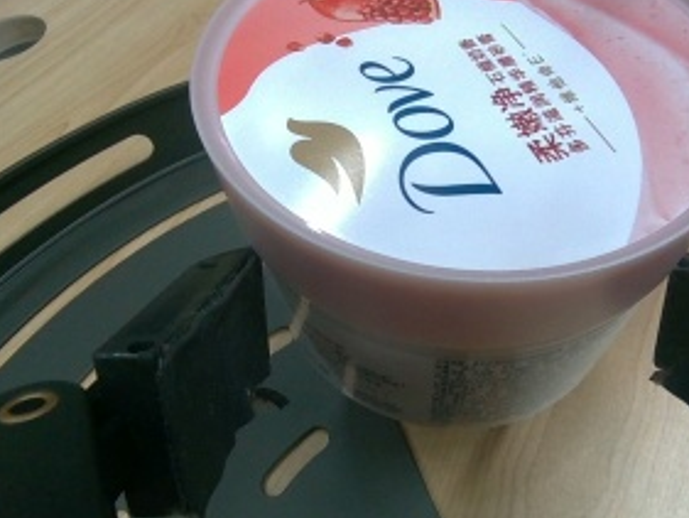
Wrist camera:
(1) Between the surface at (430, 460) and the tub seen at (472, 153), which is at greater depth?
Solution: Farther: the surface at (430, 460)
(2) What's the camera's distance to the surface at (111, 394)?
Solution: 2.7 inches.
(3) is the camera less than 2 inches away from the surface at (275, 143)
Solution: Nope.
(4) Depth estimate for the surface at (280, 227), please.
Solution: Approximately 2.8 inches.
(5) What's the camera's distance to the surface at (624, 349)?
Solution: About 6.8 inches from the camera.
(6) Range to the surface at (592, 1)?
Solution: About 3.4 inches.
